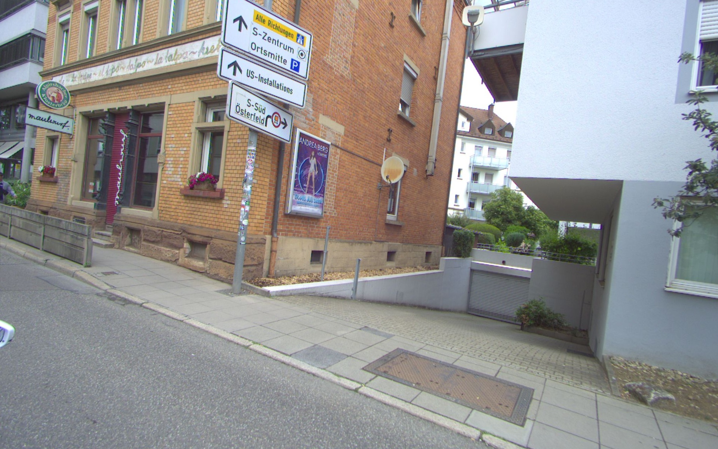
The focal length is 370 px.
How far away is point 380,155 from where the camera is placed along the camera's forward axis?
467 inches

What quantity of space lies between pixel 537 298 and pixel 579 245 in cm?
275

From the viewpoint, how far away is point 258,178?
7.60 meters

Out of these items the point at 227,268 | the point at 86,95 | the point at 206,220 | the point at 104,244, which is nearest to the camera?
the point at 227,268

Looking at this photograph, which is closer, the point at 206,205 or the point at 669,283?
the point at 669,283

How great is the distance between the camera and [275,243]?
7.99m

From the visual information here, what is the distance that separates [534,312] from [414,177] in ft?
21.5

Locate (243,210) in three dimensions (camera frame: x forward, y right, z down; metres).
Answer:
(6.76, -2.15, -0.43)

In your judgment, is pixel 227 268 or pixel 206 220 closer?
pixel 227 268

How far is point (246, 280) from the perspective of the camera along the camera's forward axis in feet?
24.6

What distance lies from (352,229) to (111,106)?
7.57 metres

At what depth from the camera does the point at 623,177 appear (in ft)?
19.4

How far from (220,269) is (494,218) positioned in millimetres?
33427

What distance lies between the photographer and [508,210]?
35536 mm

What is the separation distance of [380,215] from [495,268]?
921 centimetres

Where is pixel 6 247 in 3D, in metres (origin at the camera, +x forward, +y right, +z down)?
(8.67, -8.32, 0.29)

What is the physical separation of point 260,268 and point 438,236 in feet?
36.5

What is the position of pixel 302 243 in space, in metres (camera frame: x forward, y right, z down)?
(8.92, -1.40, 0.19)

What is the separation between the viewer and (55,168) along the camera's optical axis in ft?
40.7

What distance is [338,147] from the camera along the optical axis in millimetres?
9848

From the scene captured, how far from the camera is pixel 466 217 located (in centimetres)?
3705

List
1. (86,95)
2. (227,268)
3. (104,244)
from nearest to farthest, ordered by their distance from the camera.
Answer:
1. (227,268)
2. (104,244)
3. (86,95)
